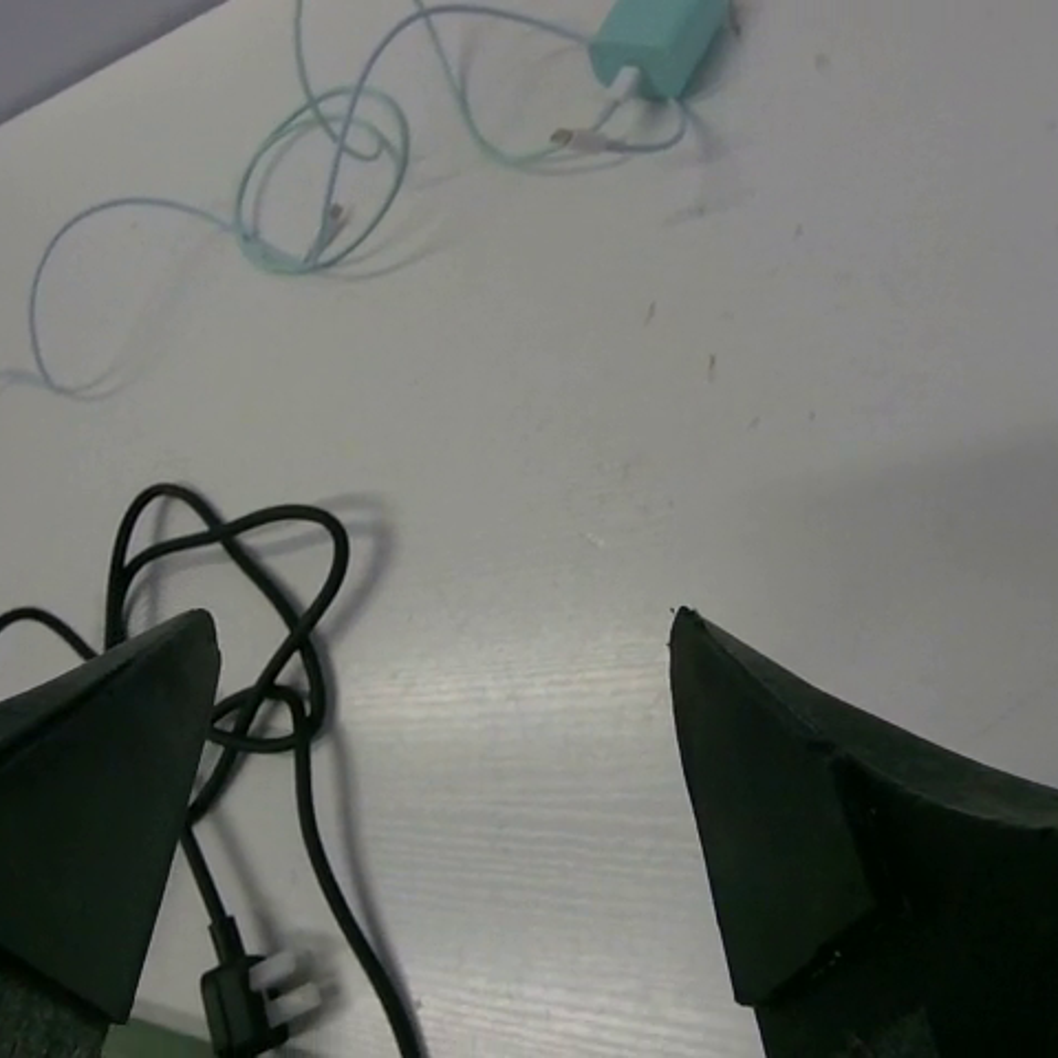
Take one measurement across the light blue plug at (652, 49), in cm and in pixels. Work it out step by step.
Physical size: about 4.8 cm
Edge pixels: (589, 49), (706, 49)
Size in the image = 706 - 589 = 117 px
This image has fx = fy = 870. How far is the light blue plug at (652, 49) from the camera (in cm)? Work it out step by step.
Depth = focal length * physical size / size in the image = 870 * 4.8 / 117 = 35.7 cm
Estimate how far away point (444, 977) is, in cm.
32.7
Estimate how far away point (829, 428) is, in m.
0.31
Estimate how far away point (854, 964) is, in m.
0.08
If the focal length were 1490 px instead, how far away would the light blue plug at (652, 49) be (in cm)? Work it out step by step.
Depth = focal length * physical size / size in the image = 1490 * 4.8 / 117 = 61.1 cm
